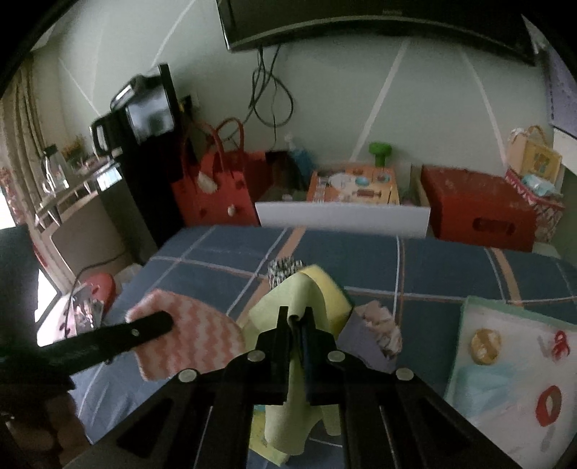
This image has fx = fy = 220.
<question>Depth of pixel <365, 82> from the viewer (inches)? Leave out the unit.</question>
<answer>19.2</answer>
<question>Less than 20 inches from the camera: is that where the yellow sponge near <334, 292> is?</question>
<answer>yes</answer>
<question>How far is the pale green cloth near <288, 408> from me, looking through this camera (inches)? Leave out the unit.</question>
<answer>4.1</answer>
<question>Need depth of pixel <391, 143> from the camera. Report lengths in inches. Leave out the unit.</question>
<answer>23.2</answer>
